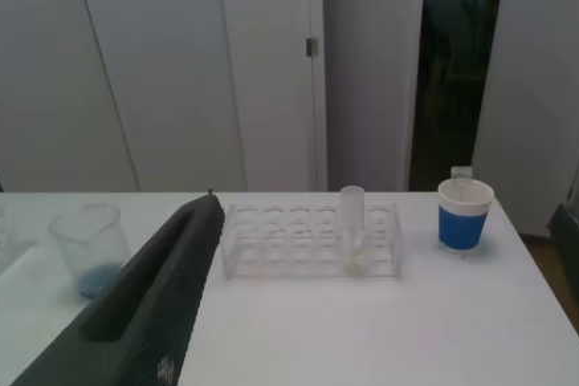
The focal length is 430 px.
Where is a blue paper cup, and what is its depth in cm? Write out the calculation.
Location: (467, 195)
Opposite edges: (466, 179), (466, 250)
Span in the image = 250 - 179 = 71 px
Real span: about 10.1 cm
Depth = focal length * real span / span in the image = 430 * 10.1 / 71 = 61.2 cm
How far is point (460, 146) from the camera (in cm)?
271.4
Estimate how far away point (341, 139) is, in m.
1.449
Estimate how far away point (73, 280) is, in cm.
54.1
